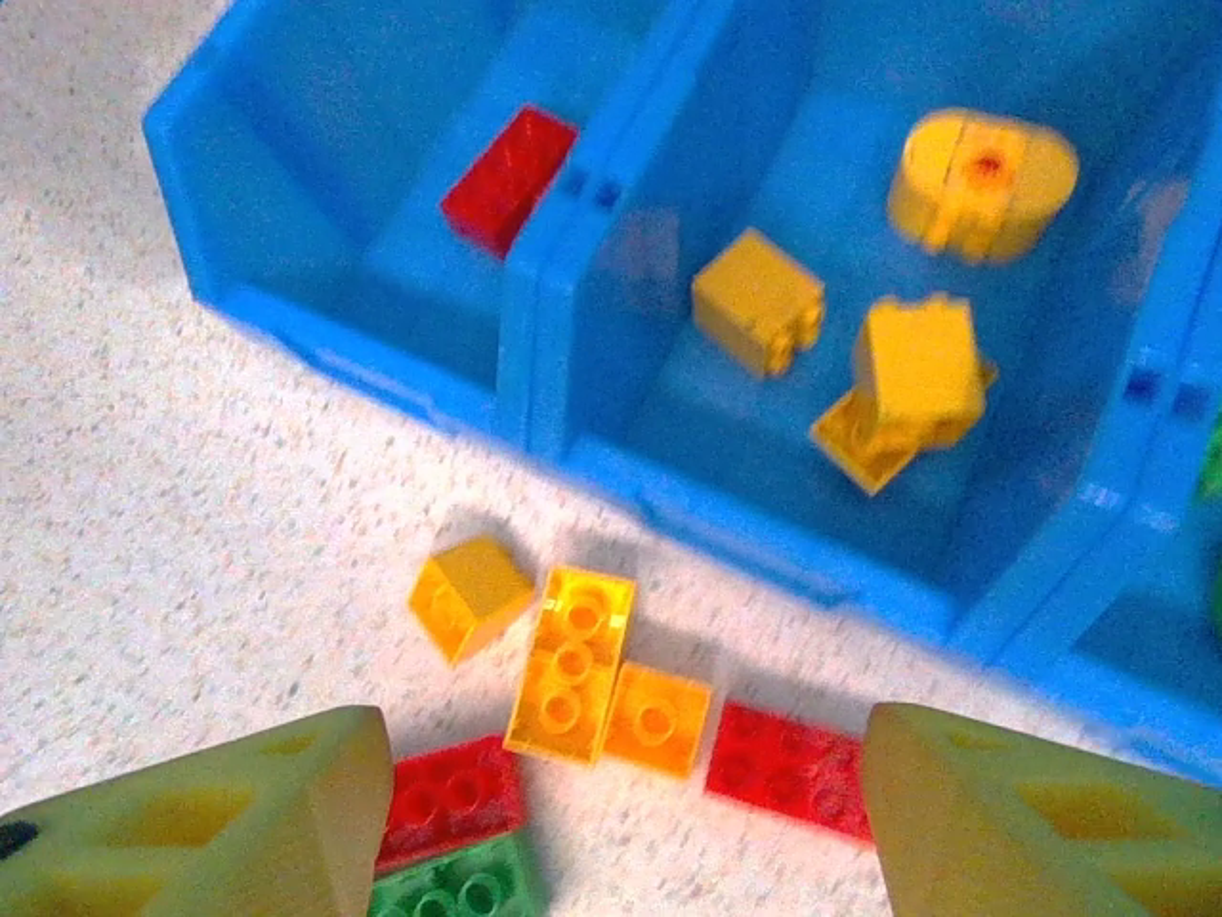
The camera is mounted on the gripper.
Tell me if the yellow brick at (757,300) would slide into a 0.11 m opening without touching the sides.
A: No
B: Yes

B

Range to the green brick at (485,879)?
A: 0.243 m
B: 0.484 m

A

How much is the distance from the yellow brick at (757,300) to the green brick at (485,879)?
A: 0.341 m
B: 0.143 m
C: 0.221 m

C

